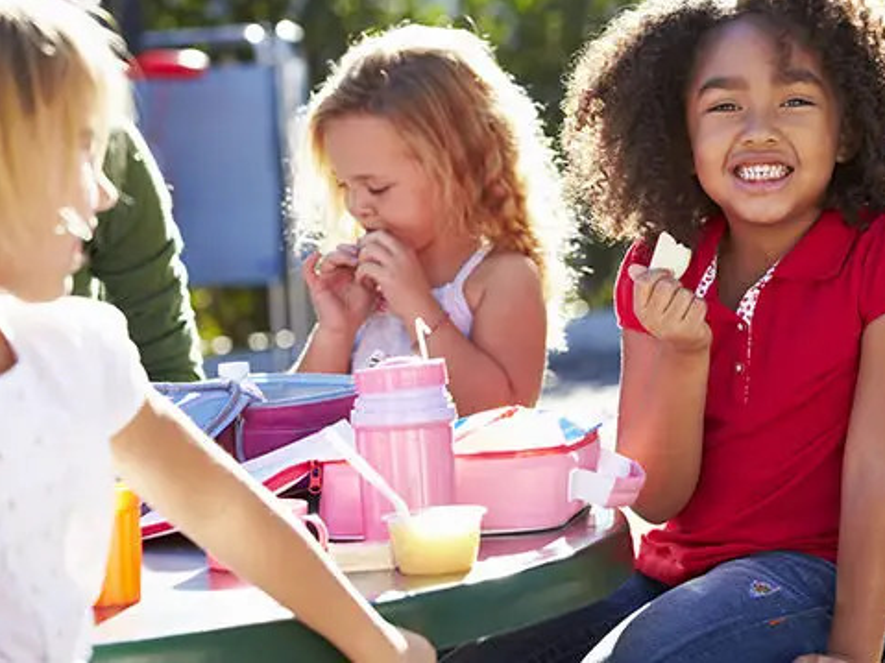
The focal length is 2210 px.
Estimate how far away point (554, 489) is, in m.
2.328
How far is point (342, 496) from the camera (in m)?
2.291
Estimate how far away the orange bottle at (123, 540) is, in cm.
204.3
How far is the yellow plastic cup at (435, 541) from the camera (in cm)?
209.6
